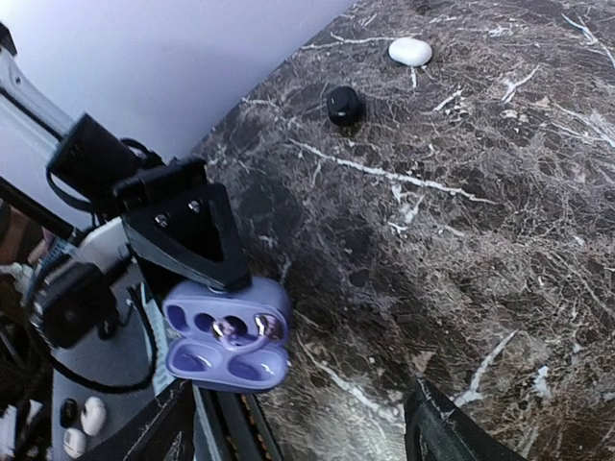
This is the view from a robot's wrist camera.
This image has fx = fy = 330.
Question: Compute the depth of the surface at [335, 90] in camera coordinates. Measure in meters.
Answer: 0.38 m or so.

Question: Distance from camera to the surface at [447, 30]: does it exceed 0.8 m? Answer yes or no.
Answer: no

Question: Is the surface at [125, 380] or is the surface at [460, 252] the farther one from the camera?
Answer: the surface at [125, 380]

